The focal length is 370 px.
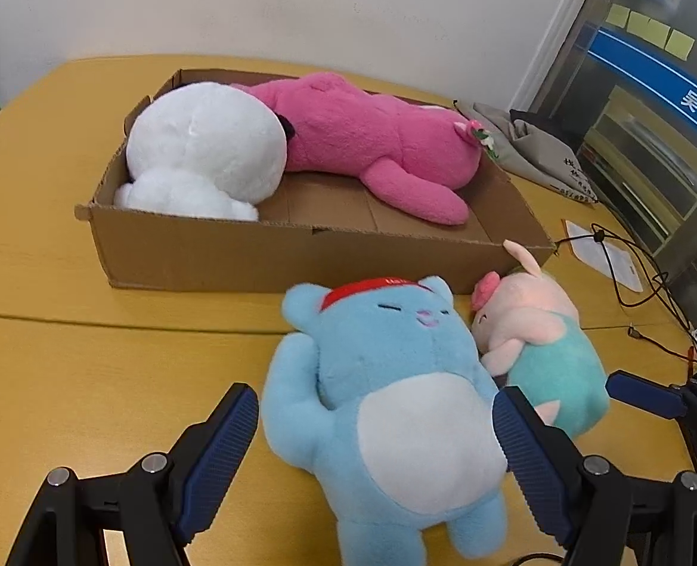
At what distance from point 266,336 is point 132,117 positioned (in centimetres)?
25.1

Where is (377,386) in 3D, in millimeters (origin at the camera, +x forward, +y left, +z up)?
(186, -15, -54)

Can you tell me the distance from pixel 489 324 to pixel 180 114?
1.007 feet

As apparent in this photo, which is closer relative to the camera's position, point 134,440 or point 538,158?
point 134,440

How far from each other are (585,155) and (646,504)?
1035 mm

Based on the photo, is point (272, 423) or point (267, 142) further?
point (267, 142)

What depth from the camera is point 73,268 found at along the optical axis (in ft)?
0.879

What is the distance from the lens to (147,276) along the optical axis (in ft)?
0.870

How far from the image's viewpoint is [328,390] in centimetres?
20.0

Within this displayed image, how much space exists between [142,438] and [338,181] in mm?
344

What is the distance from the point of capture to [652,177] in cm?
61.1

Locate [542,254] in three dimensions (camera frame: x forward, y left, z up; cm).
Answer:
(33.6, -19.5, 2.9)

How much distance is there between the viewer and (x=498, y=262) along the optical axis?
0.321m

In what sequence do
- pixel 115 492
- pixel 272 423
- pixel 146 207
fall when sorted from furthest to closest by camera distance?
1. pixel 146 207
2. pixel 272 423
3. pixel 115 492

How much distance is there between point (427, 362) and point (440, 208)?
25.5cm

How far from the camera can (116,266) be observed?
0.826ft

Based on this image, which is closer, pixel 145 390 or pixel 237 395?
pixel 237 395

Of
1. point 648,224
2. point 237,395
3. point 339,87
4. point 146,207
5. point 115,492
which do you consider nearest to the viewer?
point 115,492

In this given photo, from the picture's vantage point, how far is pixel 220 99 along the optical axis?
0.901 feet

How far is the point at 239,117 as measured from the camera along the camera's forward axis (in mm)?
279

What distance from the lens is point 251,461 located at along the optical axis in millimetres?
213

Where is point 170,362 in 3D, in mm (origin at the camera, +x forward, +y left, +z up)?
(242, 130, -57)

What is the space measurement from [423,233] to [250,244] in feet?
0.713
